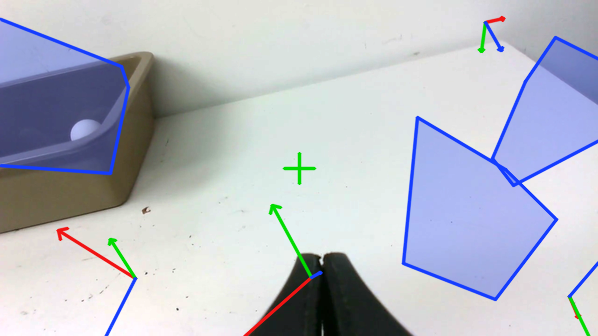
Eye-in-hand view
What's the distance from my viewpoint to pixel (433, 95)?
Depth: 48.5cm.
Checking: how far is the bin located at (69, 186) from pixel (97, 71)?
~19.4cm
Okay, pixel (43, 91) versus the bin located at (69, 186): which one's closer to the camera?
The bin located at (69, 186) is the nearer one.
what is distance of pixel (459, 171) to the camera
About 37.3cm from the camera.
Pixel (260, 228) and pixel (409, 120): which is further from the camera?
pixel (409, 120)
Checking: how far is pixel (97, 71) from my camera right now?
It's roughly 52.3cm from the lens.
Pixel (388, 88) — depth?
Estimated at 52.1cm.
